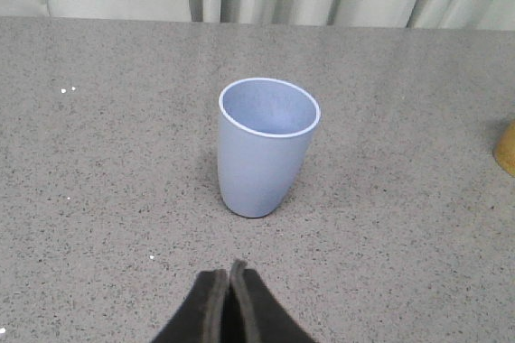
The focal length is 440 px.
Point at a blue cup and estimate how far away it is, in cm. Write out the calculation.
Location: (268, 116)
Endpoints: (267, 213), (270, 79)
Span in the image = √((270 − 267)² + (213 − 79)²) = 134 px
Real span ≈ 11.6 cm
Distance from the camera = focal length × real span ÷ span in the image = 440 × 11.6 ÷ 134 = 38.1 cm
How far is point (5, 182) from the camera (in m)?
0.397
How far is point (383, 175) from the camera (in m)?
0.460
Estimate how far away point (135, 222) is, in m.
0.381
